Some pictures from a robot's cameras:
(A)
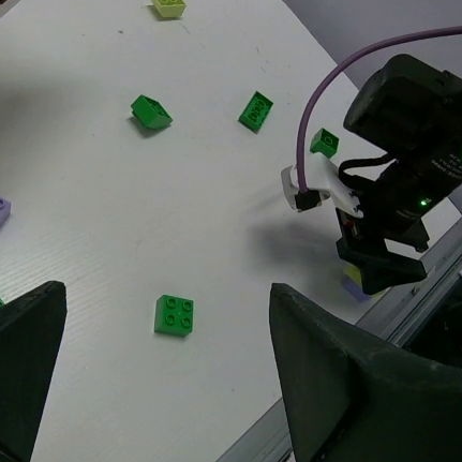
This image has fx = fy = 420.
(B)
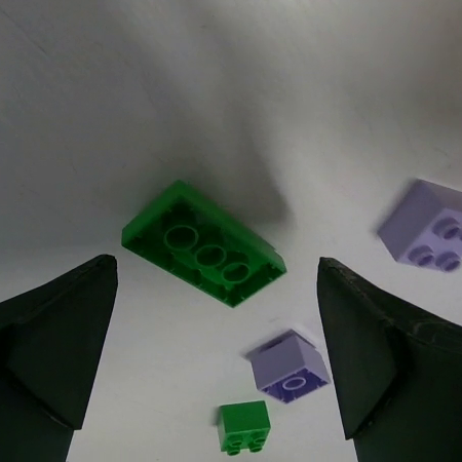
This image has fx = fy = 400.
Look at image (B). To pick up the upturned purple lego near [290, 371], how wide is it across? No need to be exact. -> 41 mm
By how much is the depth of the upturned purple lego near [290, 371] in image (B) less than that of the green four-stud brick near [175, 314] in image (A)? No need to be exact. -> 179 mm
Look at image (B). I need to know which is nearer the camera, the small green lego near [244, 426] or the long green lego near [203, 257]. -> the long green lego
